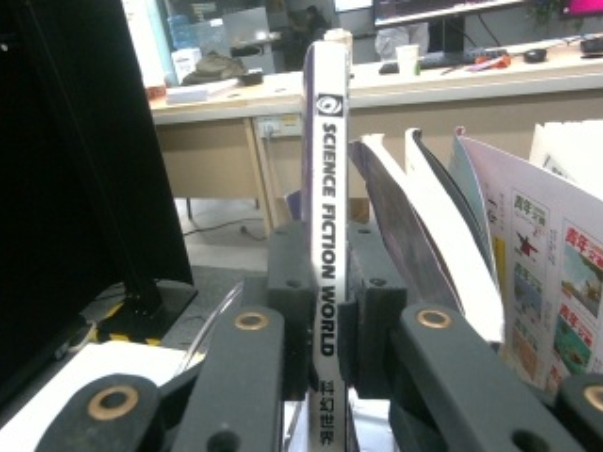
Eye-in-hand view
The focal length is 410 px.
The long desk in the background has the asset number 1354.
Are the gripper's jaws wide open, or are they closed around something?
The jaws are closed around the item standing between them.

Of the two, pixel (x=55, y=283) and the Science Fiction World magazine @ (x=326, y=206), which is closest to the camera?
Science Fiction World magazine @ (x=326, y=206)

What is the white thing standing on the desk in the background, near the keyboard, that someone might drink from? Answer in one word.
Cup

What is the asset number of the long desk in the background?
The desk's asset number is 1354.

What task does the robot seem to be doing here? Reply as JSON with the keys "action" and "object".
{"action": "gripping", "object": "magazine"}

